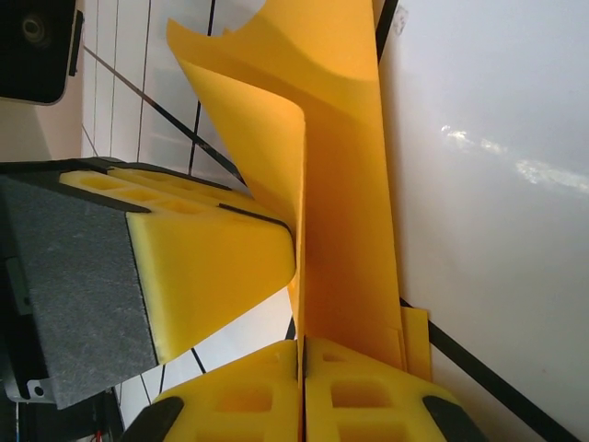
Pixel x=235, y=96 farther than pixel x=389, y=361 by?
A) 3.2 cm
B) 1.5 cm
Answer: A
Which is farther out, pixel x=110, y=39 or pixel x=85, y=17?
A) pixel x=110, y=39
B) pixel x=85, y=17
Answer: B
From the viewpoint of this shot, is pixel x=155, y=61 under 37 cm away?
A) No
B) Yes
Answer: B
